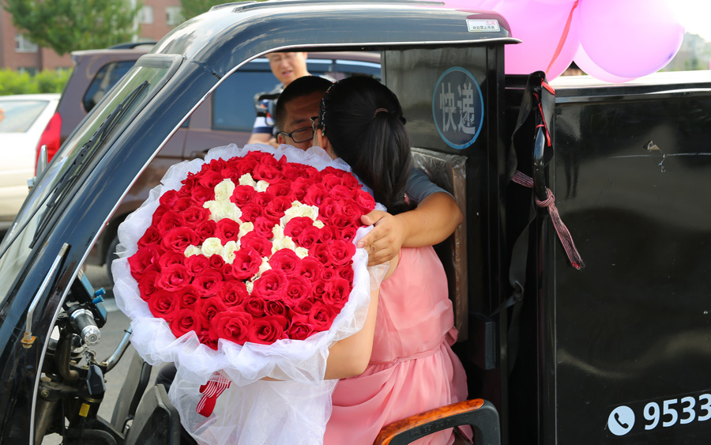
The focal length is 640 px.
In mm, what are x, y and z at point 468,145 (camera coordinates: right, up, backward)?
(333, 225, -1882)

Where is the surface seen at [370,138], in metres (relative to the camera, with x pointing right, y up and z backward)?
(0.04, 0.23, -1.79)

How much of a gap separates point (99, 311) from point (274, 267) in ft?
2.36

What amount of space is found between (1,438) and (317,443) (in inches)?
27.4

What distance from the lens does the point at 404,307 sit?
183cm

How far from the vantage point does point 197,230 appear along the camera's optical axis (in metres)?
1.52

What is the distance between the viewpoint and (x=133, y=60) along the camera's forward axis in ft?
18.7

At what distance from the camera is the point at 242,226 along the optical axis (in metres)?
1.54

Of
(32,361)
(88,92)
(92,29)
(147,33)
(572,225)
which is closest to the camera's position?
(32,361)

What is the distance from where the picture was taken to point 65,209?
4.74ft

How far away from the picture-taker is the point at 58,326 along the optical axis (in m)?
1.76

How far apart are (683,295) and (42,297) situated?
163 centimetres

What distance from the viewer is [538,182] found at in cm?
161

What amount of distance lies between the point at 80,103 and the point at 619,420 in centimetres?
514

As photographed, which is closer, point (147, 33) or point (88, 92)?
point (88, 92)

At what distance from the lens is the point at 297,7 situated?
1570 millimetres

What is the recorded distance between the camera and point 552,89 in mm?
1604

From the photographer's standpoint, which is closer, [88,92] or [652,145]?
[652,145]

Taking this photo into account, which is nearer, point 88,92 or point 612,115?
point 612,115

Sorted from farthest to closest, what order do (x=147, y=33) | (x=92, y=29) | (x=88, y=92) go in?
1. (x=147, y=33)
2. (x=92, y=29)
3. (x=88, y=92)

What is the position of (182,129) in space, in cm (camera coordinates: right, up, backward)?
(-144, 77, -531)

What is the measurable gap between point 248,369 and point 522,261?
784 millimetres

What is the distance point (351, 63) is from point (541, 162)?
13.8ft
